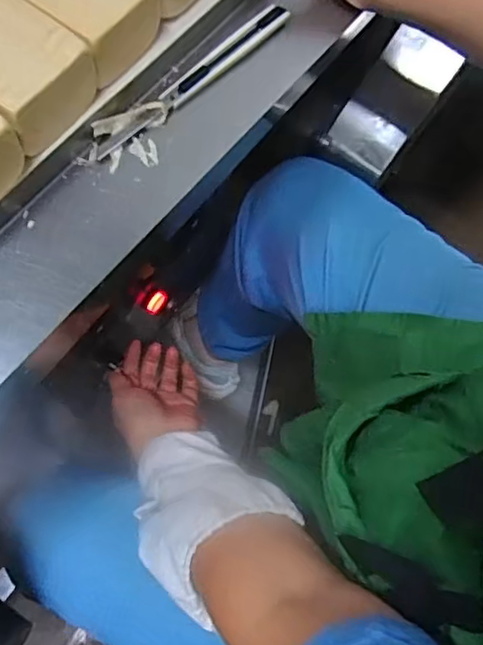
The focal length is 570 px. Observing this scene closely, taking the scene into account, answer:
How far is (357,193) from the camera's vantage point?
624 millimetres

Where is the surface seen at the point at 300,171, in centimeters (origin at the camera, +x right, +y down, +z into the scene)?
(5.9, -16.5, 63.5)

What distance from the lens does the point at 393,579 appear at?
38.9 centimetres

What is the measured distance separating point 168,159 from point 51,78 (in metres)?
0.10

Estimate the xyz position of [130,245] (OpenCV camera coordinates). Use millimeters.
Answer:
(-78, -53, 382)

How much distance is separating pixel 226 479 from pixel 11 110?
0.30 meters

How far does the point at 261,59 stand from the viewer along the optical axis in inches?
17.77

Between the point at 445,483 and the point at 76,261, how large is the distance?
277 mm

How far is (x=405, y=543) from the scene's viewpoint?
15.28 inches

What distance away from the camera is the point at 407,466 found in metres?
0.40

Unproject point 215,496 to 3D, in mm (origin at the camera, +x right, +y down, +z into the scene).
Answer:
(-22, 127, 417)

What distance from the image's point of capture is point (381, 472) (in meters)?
0.42

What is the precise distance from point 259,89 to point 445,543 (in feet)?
1.12

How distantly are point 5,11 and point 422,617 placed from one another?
0.49m

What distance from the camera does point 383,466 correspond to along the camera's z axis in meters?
0.41

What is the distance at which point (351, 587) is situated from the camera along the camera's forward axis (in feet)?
1.13

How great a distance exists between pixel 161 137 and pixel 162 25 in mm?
114

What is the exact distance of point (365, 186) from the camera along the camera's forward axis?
0.63 metres
